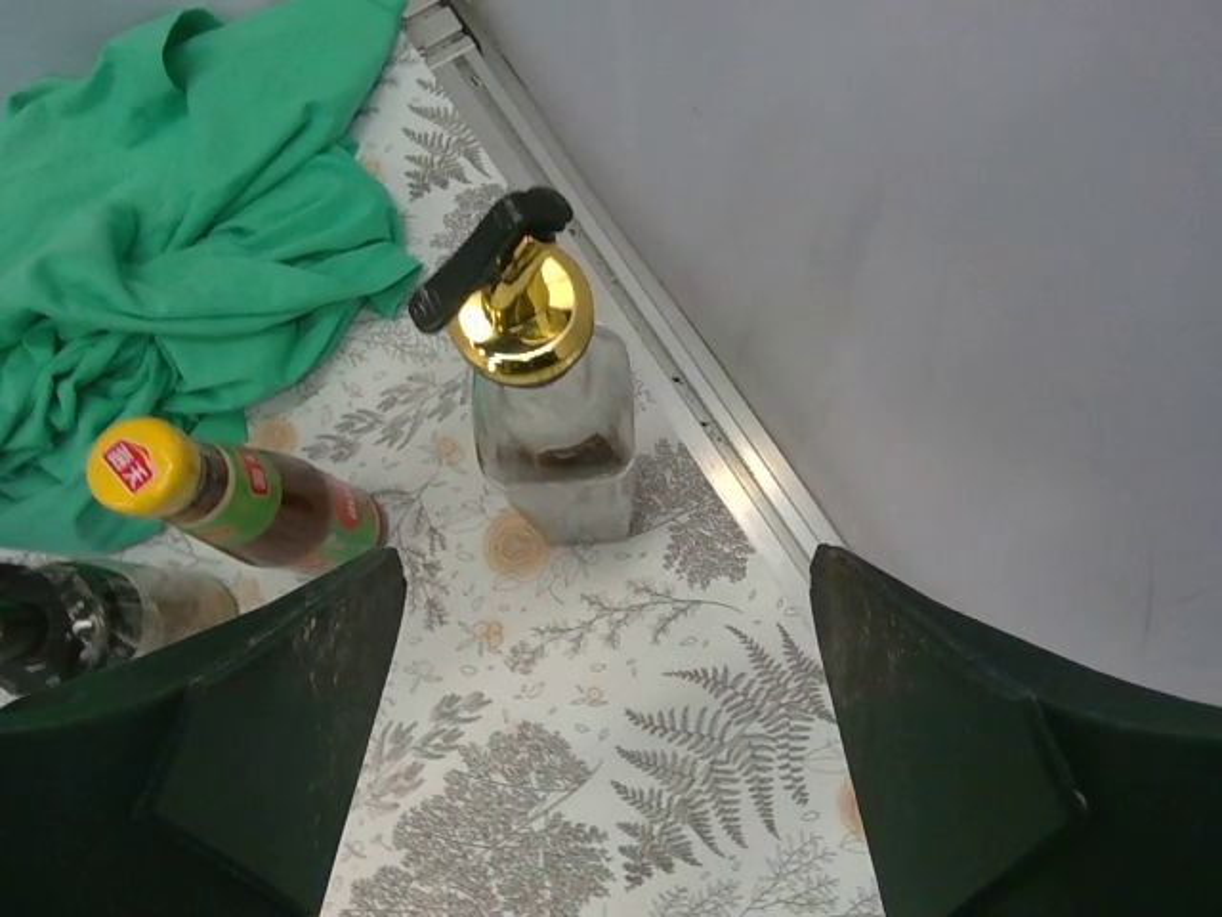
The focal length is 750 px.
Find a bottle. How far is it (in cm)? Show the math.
Pixel: (264, 507)
Endpoints: (219, 547), (252, 449)
Apparent size = sqrt((252 - 219)**2 + (547 - 449)**2) = 103 px
Real size ~ 4.0 cm
Distance from the camera = focal length * real size / apparent size = 750 * 4.0 / 103 = 29.1 cm
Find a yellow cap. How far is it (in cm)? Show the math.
Pixel: (142, 469)
Endpoints: (135, 514), (154, 419)
Apparent size = sqrt((154 - 135)**2 + (514 - 419)**2) = 97 px
Real size ~ 3.2 cm
Distance from the camera = focal length * real size / apparent size = 750 * 3.2 / 97 = 24.7 cm
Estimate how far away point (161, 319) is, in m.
0.386
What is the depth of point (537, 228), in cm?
14.3
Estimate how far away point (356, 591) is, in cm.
12.1
